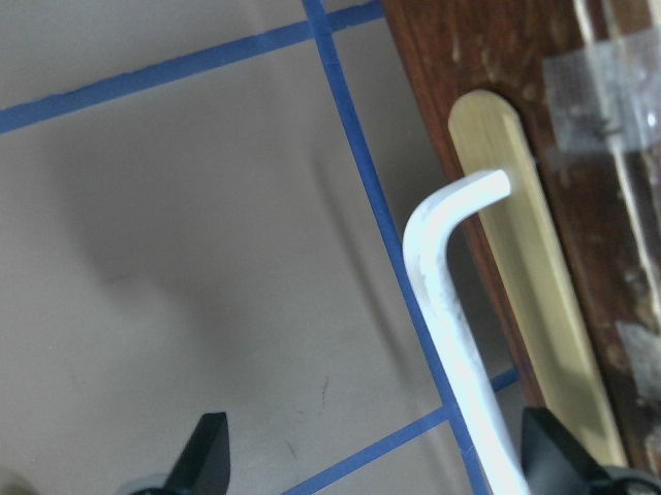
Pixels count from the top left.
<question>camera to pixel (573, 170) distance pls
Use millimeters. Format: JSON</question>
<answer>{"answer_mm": 110}</answer>
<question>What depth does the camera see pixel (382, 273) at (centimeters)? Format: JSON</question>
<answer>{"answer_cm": 28.1}</answer>
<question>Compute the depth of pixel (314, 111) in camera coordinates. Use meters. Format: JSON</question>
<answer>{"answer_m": 0.262}</answer>
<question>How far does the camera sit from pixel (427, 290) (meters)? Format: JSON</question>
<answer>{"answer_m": 0.125}</answer>
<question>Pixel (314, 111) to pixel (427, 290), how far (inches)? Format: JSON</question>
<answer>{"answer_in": 6.5}</answer>
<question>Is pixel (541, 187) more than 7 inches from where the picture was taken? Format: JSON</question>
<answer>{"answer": false}</answer>
